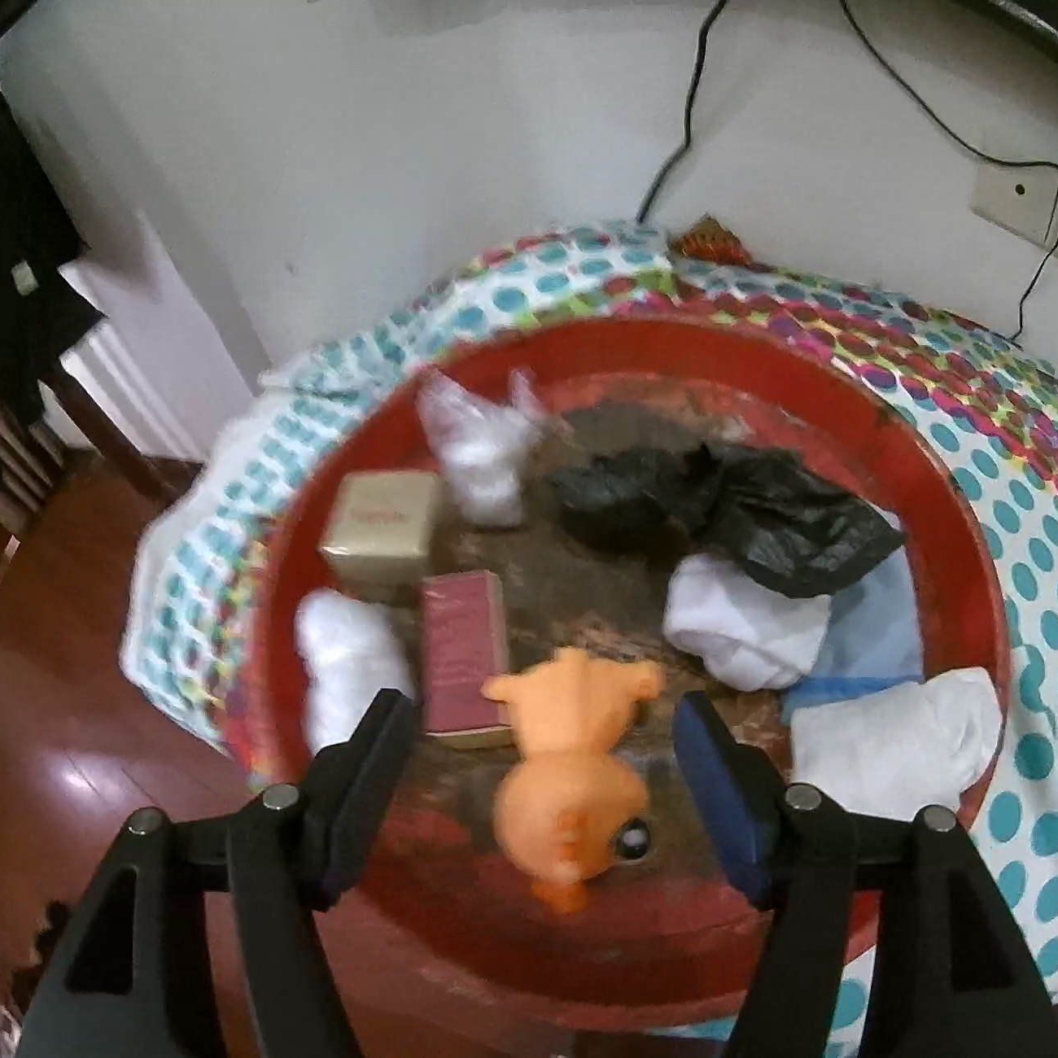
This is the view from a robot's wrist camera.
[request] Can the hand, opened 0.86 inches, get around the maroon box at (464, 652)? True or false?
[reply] False
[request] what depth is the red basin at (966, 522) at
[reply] The depth is 16.5 centimeters.
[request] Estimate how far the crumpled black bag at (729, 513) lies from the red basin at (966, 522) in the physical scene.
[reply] Roughly 13.2 centimeters.
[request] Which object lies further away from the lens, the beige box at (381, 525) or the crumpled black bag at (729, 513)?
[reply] Looks like the beige box.
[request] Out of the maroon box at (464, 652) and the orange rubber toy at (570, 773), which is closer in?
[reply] The orange rubber toy is in front.
